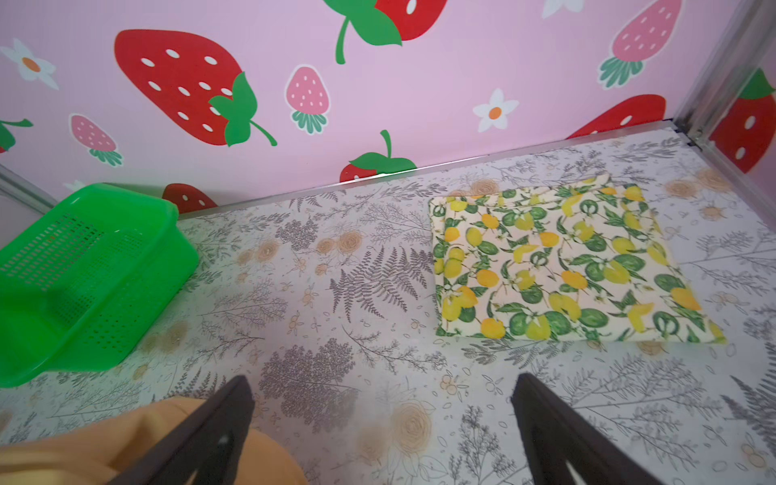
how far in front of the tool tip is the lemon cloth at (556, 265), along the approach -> 7.6 in
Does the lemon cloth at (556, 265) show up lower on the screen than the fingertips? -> no
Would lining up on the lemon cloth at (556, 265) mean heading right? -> yes
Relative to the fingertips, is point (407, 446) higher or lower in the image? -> lower
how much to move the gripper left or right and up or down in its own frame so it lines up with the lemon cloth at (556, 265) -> right: 7.4 in, down: 2.8 in
